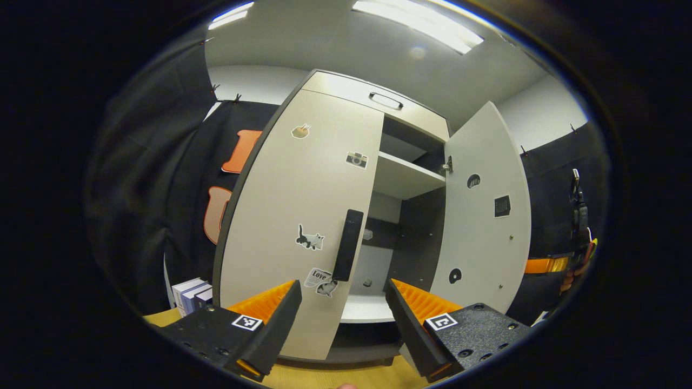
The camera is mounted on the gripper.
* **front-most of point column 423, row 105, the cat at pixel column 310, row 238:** the cat at pixel column 310, row 238
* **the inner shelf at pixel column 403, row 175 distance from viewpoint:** 0.465 metres
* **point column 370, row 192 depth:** 0.351 metres
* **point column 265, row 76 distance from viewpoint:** 1.255 metres
